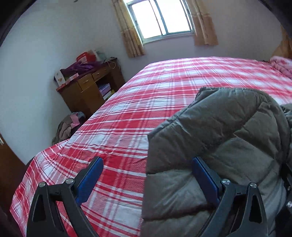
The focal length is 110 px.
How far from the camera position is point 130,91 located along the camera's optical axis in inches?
21.02

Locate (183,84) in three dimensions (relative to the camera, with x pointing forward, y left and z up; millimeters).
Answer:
(441, -154, 176)

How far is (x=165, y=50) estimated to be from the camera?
5.218 feet

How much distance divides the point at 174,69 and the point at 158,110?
0.506 m

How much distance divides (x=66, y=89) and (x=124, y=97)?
1.366m

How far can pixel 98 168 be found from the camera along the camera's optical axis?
0.101m

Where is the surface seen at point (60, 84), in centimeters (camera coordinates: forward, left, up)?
(123.9, 129.1, 62.4)

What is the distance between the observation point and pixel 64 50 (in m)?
1.240

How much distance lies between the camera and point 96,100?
149.3 centimetres

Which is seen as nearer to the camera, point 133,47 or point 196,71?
point 196,71

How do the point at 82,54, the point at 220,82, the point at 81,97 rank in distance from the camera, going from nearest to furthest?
the point at 220,82 → the point at 81,97 → the point at 82,54

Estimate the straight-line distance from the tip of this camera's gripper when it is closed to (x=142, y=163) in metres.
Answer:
0.097

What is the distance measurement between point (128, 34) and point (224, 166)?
6.979 ft

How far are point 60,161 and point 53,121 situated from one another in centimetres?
151.4

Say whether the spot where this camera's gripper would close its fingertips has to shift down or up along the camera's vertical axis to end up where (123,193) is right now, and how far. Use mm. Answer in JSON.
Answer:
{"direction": "down", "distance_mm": 88}

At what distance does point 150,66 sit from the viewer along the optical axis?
3.190 ft

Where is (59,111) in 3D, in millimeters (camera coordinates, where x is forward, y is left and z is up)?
(1372, 1383, 228)

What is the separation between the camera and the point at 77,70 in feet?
3.957

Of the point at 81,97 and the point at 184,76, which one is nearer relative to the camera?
the point at 184,76

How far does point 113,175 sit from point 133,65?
212.6cm

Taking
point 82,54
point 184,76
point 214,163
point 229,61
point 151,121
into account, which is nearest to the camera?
point 214,163

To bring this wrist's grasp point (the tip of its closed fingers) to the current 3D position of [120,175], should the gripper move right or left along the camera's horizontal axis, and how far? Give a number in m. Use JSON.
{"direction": "left", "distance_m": 0.054}

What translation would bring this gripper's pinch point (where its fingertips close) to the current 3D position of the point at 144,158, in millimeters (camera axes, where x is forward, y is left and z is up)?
(96, 5, -32)

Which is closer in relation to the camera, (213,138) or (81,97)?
(213,138)

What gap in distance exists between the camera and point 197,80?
0.439 meters

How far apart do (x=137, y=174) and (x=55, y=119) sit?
1785 millimetres

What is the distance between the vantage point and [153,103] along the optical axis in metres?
0.376
